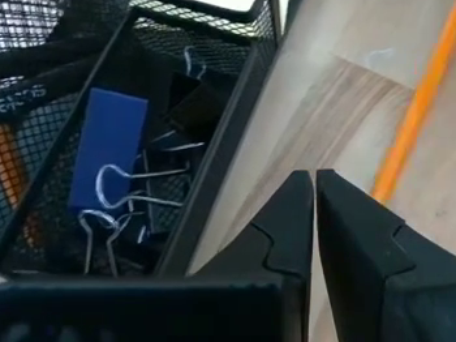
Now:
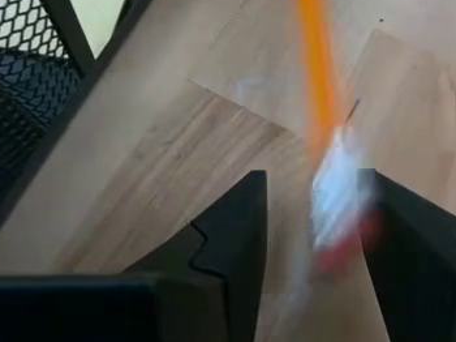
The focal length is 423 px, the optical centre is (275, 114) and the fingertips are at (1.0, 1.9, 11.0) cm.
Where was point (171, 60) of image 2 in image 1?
[319, 40]
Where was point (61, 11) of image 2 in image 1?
[276, 12]
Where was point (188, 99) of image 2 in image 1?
[332, 67]
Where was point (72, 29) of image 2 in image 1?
[278, 23]
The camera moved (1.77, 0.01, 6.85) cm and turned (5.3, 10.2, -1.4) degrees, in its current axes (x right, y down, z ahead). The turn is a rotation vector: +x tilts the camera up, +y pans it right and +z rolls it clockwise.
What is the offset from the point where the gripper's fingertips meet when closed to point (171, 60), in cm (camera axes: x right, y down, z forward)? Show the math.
Same point in image 1: (319, 40)
Lens distortion: small
Corrected for the turn = (319, 40) rotated by (-5.3, -10.2, 1.4) degrees = (245, 80)
Parallax in x = 245 - 171 = 74 px
Pixels from centre = 245 - 275 = -30 px
Depth = (focal length × move right - pixels from centre × move ahead) / parallax = (423 × 1.77 - (-30) × 6.85) / 74 = (748.71 - (-205.5)) / 74 = 954.21 / 74 = 12.9 cm
Right of the camera = (x - centre x) × depth / focal length = (171 - 275) × 12.9 / 423 = -3.2 cm
Down from the camera = (y - centre y) × depth / focal length = (60 - 114) × 12.9 / 423 = -1.6 cm
Offset = (right, down, depth) - fingertips = (-3.2, -1.6, 12.9) - (1.0, 1.9, 11.0) = (-4.2, -3.5, 1.9) cm
Would closing now pinch that exact spot? no
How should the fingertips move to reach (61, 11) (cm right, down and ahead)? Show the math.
Same point in image 1: (276, 12)
Lens distortion: small
Corrected for the turn = (276, 12) rotated by (-5.3, -10.2, 1.4) degrees = (203, 51)
Parallax in x = 203 - 61 = 142 px
Pixels from centre = 203 - 275 = -72 px
Depth = (focal length × move right - pixels from centre × move ahead) / parallax = (423 × 1.77 - (-72) × 6.85) / 142 = (748.71 - (-493.2)) / 142 = 1241.91 / 142 = 8.7 cm
Right of the camera = (x - centre x) × depth / focal length = (61 - 275) × 8.7 / 423 = -4.4 cm
Down from the camera = (y - centre y) × depth / focal length = (11 - 114) × 8.7 / 423 = -2.1 cm
Offset = (right, down, depth) - fingertips = (-4.4, -2.1, 8.7) - (1.0, 1.9, 11.0) = (-5.4, -4.0, -2.3) cm
Would closing now pinch that exact spot? no
